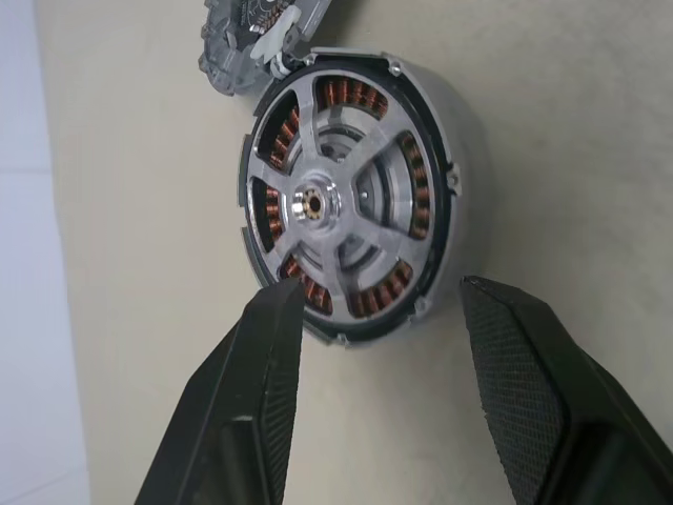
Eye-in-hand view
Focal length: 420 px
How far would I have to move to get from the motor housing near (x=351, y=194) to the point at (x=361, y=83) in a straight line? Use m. About 0.031 m apart.
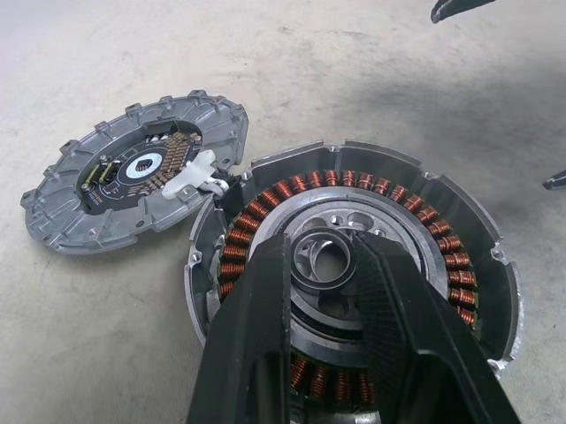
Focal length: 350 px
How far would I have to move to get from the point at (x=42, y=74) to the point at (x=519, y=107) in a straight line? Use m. About 0.265 m apart.
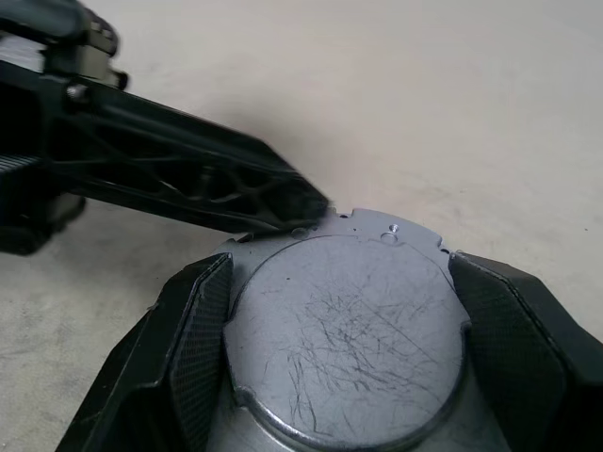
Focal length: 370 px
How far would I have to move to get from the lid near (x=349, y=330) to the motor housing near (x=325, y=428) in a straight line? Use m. About 0.022 m apart.
